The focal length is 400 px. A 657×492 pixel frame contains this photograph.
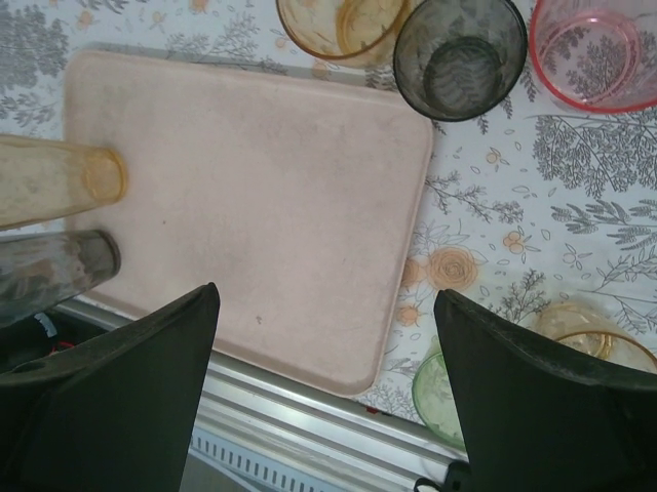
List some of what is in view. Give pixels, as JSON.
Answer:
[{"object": "pink glass", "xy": [595, 52]}, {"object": "dark grey glass", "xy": [459, 56]}]

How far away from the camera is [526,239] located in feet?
1.003

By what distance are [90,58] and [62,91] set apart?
58 millimetres

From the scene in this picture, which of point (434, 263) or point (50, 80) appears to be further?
point (50, 80)

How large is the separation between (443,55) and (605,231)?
0.567 ft

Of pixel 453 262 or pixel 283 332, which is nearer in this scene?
pixel 453 262

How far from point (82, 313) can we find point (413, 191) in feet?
1.402

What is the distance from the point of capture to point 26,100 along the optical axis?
1.490 ft

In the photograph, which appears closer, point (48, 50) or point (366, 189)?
point (366, 189)

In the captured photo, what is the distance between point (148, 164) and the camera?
409 millimetres

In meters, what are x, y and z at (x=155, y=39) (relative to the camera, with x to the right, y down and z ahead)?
(-0.167, -0.196, 0.381)

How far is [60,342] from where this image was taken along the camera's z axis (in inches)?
19.53

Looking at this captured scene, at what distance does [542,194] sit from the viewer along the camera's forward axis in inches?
11.64

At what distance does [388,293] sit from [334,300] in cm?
5.1

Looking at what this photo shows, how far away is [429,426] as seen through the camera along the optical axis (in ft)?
0.912

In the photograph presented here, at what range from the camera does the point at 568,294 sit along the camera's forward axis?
303 millimetres

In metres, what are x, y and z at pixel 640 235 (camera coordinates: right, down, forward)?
(0.217, -0.006, 0.280)

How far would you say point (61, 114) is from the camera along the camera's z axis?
0.440 m
